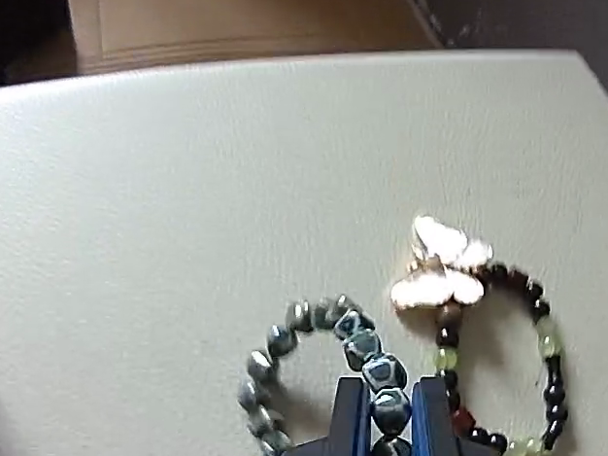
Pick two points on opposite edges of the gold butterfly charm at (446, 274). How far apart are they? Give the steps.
Physical span ≈ 2.7 cm
Opposite edges: (411, 262), (483, 287)
Span in the image = √((483 − 411)² + (287 − 262)²) = 76 px
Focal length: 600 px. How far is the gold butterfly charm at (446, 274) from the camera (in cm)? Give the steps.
Distance = focal length × physical span ÷ span in the image = 600 × 2.7 ÷ 76 = 21.3 cm
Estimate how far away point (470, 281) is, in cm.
20.5
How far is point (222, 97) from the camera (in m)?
0.223
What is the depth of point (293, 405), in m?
0.173
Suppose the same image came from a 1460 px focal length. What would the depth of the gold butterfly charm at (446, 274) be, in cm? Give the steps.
Distance = focal length × physical span ÷ span in the image = 1460 × 2.7 ÷ 76 = 51.9 cm
